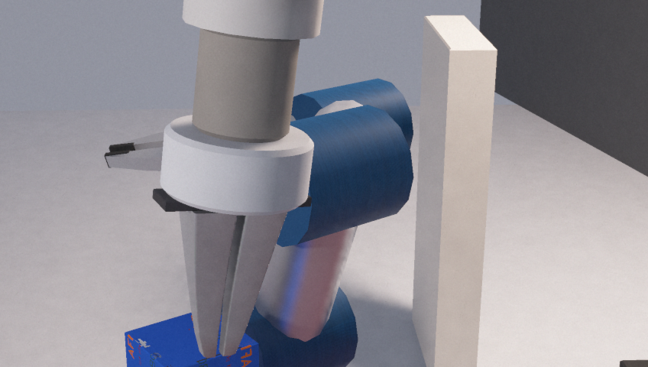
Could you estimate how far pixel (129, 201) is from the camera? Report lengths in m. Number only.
4.07
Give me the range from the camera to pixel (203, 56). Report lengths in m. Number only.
0.54
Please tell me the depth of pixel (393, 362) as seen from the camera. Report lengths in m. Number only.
2.92
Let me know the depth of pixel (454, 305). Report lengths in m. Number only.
2.70
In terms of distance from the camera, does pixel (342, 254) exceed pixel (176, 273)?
No.
